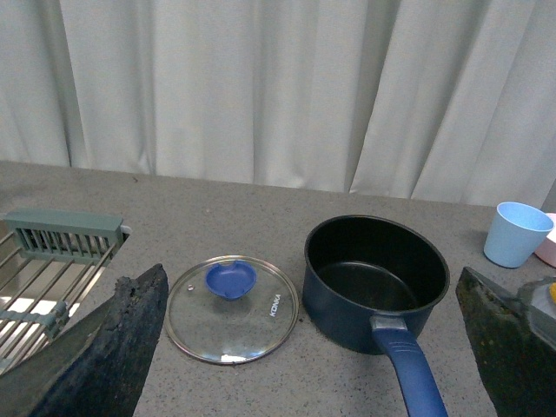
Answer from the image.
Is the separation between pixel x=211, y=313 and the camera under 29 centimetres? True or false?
False.

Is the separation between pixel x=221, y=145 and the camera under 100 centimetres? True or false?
True.

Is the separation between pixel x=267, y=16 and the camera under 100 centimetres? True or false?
True.

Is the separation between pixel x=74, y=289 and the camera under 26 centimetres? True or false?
False.

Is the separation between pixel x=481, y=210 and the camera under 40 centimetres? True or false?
False.

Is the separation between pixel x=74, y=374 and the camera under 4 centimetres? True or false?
False.

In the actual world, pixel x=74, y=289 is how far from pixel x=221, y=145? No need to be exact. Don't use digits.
Thirty-six centimetres.

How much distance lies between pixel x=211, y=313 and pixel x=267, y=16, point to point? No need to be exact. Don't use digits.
Forty-seven centimetres.

